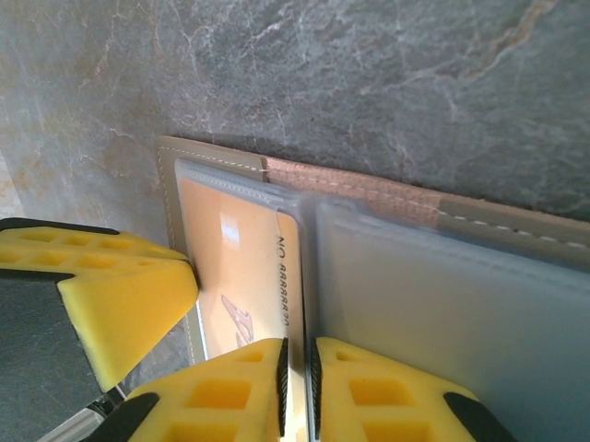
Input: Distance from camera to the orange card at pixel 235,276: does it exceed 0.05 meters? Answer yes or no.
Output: yes
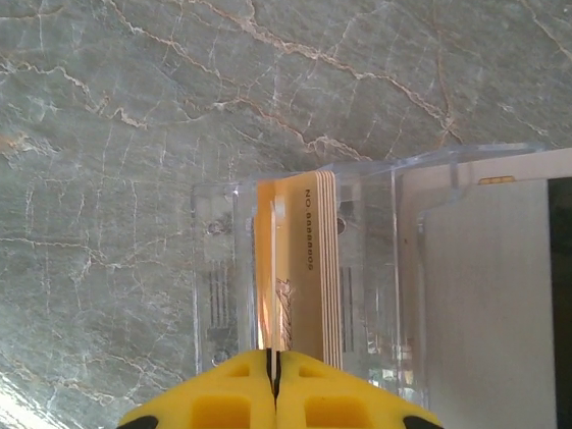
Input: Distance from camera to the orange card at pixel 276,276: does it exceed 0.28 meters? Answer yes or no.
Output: no
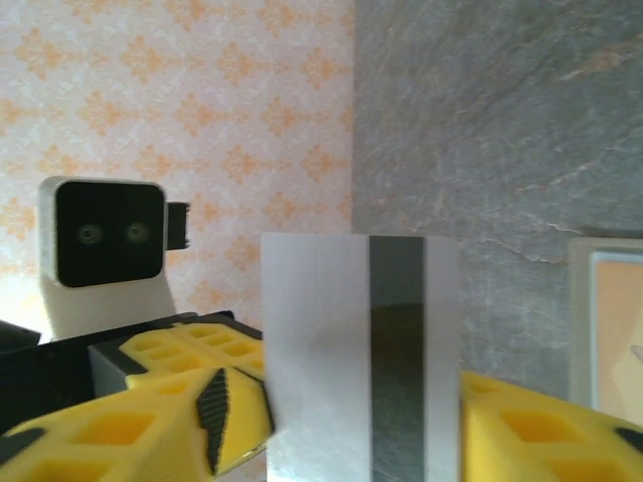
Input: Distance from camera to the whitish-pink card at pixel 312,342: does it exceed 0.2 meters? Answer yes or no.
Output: no
